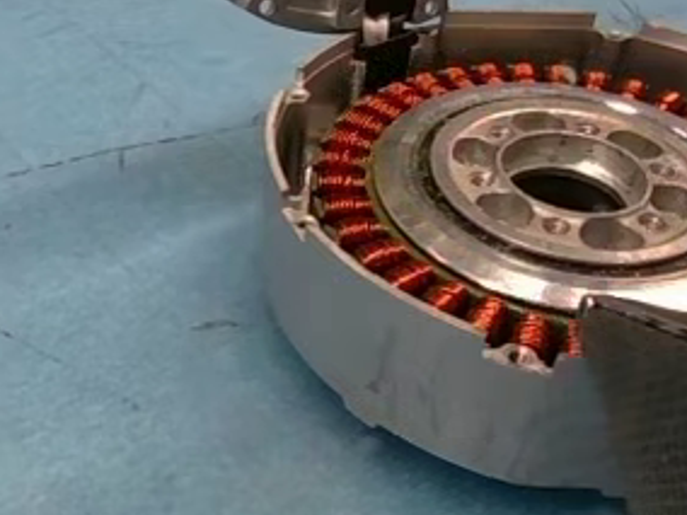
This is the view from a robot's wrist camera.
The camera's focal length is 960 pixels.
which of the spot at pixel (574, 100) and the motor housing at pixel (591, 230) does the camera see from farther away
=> The spot at pixel (574, 100) is further away.
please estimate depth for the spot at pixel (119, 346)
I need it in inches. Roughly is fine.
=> Depth: 6in.
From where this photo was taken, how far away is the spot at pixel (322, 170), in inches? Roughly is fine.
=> Maybe 6in.
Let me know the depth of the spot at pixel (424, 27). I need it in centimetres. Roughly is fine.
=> About 18cm from the camera.
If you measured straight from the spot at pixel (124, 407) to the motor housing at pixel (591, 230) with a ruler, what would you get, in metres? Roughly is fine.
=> Around 0.07m.
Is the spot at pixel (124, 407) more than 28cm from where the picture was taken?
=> no
